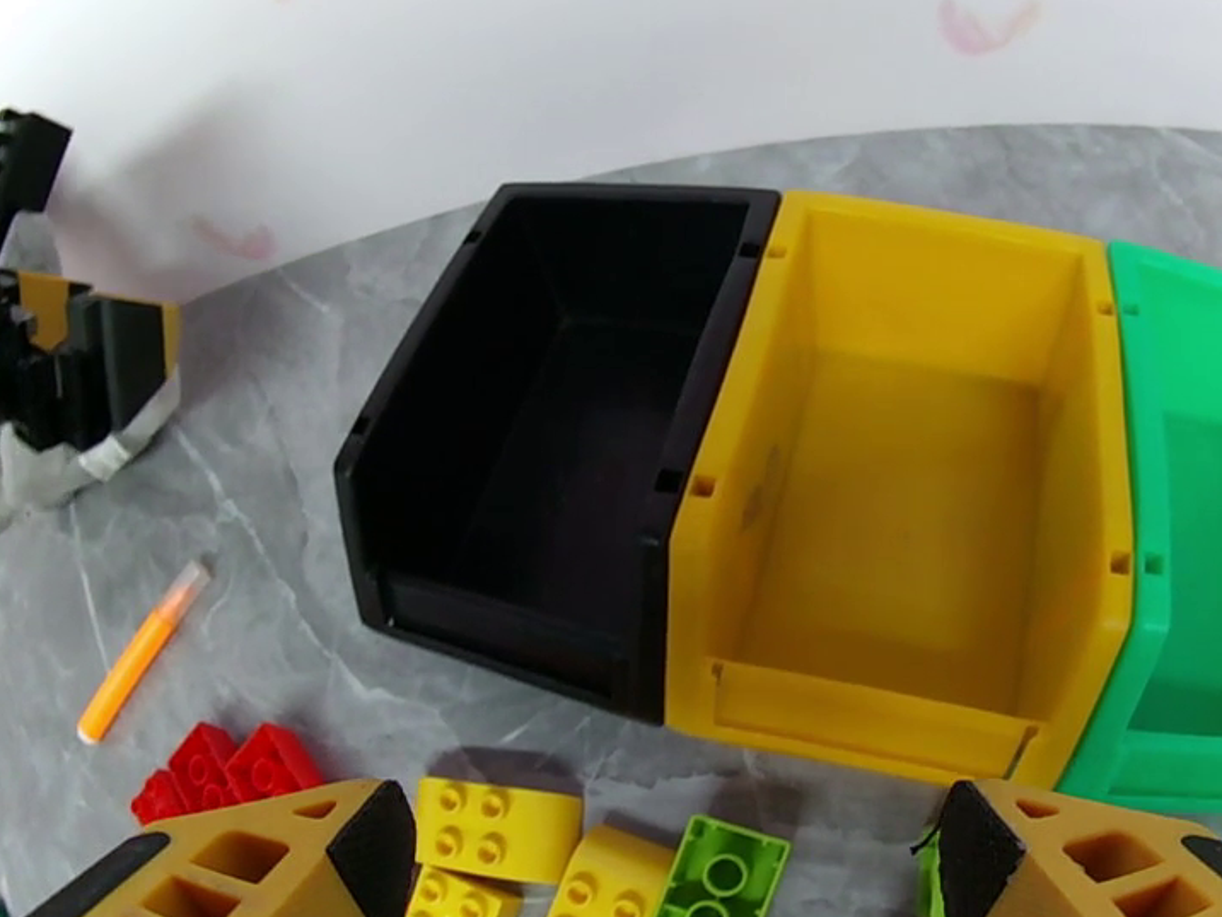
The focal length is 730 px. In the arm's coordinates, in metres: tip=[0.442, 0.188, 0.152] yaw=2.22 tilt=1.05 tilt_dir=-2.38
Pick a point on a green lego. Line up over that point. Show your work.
Green lego: at (710, 904)
Spot straight below the gripper: (756, 848)
Offset right in the image ≈ -0.014 m
Offset up in the image ≈ -0.018 m
Image right, in the arm's axes = (cos(yaw), sin(yaw)) = (cos(2.22), sin(2.22)) = (-0.605, 0.797)
Image up, in the arm's axes = (-sin(yaw), cos(yaw)) = (-0.797, -0.605)
Move = offset right · image right + offset up · image up = -0.014 · (-0.605, 0.797) + (-0.018) · (-0.797, -0.605) = (0.023, 0.000) m
Target = tip + move = (0.442, 0.188) + (0.023, 0.000) = (0.465, 0.188) m
Length of the move = √(0.023² + 0.000²) = 0.023 m
Lined up to begin with (within 0.02 m)? 0.023 ≥ 0.02, so no
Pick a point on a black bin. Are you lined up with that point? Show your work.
Black bin: at (548, 460)
Spot straight below the gripper: (756, 848)
Offset right in the image ≈ -0.079 m
Offset up in the image ≈ 0.154 m
Image right, in the arm's axes = (cos(yaw), sin(yaw)) = (cos(2.22), sin(2.22)) = (-0.605, 0.797)
Image up, in the arm's axes = (-sin(yaw), cos(yaw)) = (-0.797, -0.605)
Move = offset right · image right + offset up · image up = -0.079 · (-0.605, 0.797) + 0.154 · (-0.797, -0.605) = (-0.075, -0.156) m
Target = tip + move = (0.442, 0.188) + (-0.075, -0.156) = (0.367, 0.032) m
Length of the move = √((-0.075)² + (-0.156)²) = 0.173 m
Lined up (within 0.02 m)? 0.173 ≥ 0.02, so no
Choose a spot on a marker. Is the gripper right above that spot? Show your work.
Marker: at (139, 656)
Spot straight below the gripper: (756, 848)
Offset right in the image ≈ -0.305 m
Offset up in the image ≈ 0.062 m
Image right, in the arm's axes = (cos(yaw), sin(yaw)) = (cos(2.22), sin(2.22)) = (-0.605, 0.797)
Image up, in the arm's axes = (-sin(yaw), cos(yaw)) = (-0.797, -0.605)
Move = offset right · image right + offset up · image up = -0.305 · (-0.605, 0.797) + 0.062 · (-0.797, -0.605) = (0.135, -0.281) m
Target = tip + move = (0.442, 0.188) + (0.135, -0.281) = (0.577, -0.093) m
Length of the move = √(0.135² + (-0.281)²) = 0.312 m
Lined up (within 0.02 m)? 0.312 ≥ 0.02, so no
